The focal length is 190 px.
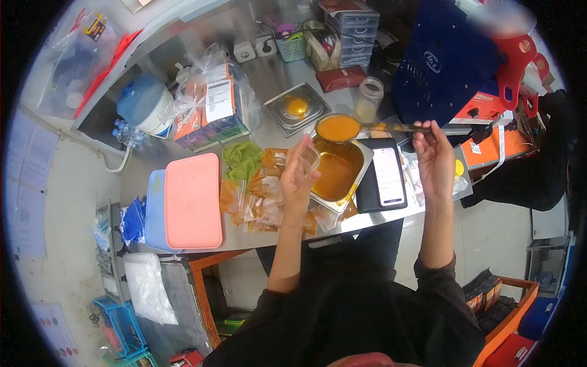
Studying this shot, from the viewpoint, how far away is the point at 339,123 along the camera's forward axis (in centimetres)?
22.9

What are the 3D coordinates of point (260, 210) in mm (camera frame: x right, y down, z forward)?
(-91, 61, 505)

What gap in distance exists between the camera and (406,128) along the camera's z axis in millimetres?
227

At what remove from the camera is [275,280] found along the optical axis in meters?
0.395

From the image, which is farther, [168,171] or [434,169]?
[168,171]

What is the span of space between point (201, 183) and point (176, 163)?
138mm

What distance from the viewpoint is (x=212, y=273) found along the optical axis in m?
1.172

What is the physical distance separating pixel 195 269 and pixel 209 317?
207 millimetres

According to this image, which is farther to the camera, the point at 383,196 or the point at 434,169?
the point at 383,196

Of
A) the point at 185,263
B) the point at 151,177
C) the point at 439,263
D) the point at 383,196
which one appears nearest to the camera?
the point at 439,263

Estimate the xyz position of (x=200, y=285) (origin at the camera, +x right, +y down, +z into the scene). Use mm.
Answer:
(-342, 355, 564)

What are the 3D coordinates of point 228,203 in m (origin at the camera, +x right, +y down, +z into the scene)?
(-0.191, 0.044, 0.526)

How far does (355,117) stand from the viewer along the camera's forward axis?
472mm

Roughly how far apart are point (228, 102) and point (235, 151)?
0.520ft

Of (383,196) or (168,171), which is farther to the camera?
(168,171)

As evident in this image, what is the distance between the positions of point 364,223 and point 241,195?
45.4 cm

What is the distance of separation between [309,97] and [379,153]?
294mm

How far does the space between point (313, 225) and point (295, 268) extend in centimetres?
13.7

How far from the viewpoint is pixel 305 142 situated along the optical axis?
32.7cm

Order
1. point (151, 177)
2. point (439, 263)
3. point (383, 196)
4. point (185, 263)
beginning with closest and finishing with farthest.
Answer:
point (439, 263), point (383, 196), point (185, 263), point (151, 177)

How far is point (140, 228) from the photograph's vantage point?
55.2 centimetres

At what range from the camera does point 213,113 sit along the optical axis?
1.515 feet

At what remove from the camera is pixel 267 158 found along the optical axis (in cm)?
53.6
